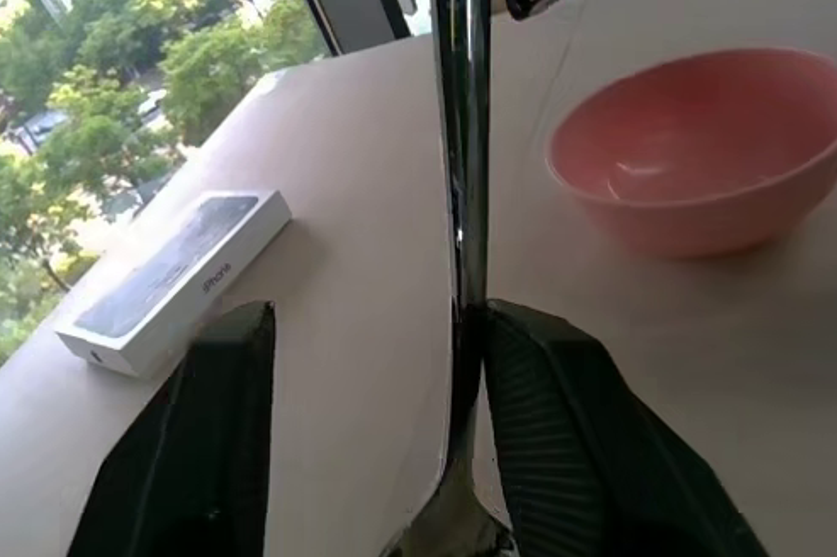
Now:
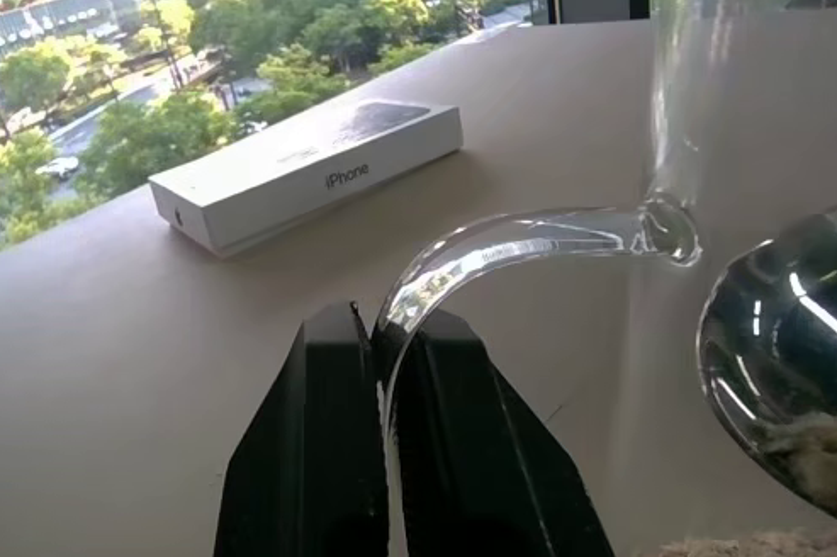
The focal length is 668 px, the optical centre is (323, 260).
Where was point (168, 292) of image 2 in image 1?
[116, 423]
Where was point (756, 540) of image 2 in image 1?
hidden
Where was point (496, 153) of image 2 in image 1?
[319, 215]
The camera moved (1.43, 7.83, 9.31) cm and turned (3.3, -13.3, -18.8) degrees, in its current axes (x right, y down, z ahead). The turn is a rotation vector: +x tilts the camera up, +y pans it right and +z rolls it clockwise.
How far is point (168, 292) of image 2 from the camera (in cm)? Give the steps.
In image 1: (116, 423)
Lens distortion: small
Without the rotation = (116, 423) rotated by (-3.3, 13.3, 18.8) degrees = (228, 406)
Parallax in y = 406 - 292 = 114 px
Pixels from centre = 406 - 260 = 146 px
Depth = (focal length * move down - pixels from centre * move ahead) / parallax = (668 * 7.83 - 146 * 9.31) / 114 = (5230.44 - 1359.26) / 114 = 3871.18 / 114 = 34.0 cm
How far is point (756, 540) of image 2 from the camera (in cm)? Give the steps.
In image 1: hidden, so can't triangulate
Estimated depth ~ 13.5 cm
